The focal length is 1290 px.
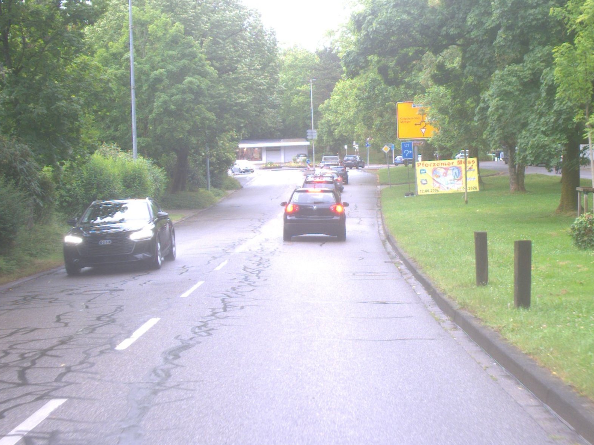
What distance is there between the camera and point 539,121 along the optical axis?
36.3 meters

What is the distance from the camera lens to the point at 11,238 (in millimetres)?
25950

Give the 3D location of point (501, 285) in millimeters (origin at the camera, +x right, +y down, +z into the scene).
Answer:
(2676, 826, 16864)

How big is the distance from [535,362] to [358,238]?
25178 mm

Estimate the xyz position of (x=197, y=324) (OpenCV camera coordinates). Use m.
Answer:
(-1.14, 1.16, 14.67)

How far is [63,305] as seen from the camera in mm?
18245

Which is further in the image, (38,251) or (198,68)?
(198,68)

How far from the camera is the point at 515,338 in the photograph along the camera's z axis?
11871 millimetres

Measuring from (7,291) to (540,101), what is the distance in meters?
22.0

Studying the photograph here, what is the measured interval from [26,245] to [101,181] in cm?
1476

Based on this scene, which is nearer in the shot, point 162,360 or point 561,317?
point 162,360

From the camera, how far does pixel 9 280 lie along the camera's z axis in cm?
2314

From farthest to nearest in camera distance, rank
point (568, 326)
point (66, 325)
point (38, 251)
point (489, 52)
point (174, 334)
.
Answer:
point (489, 52) → point (38, 251) → point (66, 325) → point (174, 334) → point (568, 326)

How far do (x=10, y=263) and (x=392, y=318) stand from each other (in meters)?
11.6

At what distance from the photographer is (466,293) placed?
16202mm

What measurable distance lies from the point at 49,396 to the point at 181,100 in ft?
148

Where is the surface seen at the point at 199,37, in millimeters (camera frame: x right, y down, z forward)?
(-4213, -7957, 55836)

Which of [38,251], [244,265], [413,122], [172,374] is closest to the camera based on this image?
[172,374]

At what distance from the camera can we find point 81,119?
31509 mm

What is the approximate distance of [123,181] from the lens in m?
41.6

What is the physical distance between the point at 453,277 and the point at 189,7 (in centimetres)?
4619

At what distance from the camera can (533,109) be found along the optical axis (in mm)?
36828

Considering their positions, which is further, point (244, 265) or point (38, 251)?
point (38, 251)
